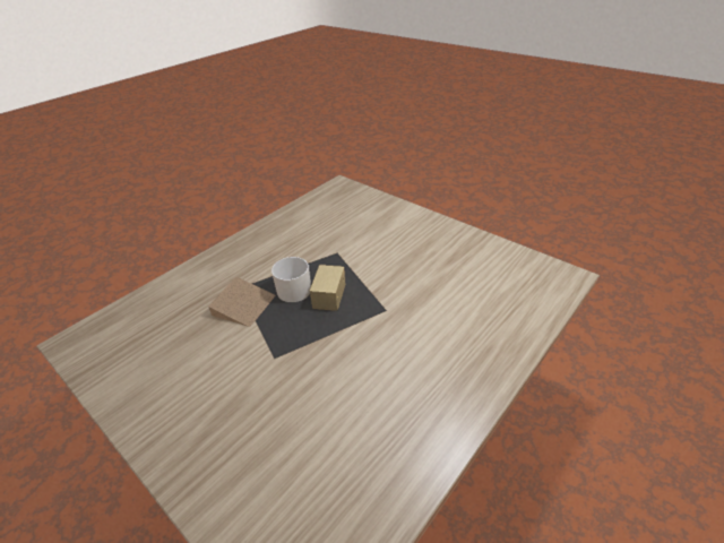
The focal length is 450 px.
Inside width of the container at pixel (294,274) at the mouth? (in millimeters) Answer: Approx. 81 millimeters.
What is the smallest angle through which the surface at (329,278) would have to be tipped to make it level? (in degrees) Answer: Approx. 0 degrees.
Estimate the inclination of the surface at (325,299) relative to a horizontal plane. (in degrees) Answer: Approx. 90 degrees.
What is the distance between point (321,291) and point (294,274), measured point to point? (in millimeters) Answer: Approx. 137 millimeters.
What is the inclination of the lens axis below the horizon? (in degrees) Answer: Approx. 40 degrees.
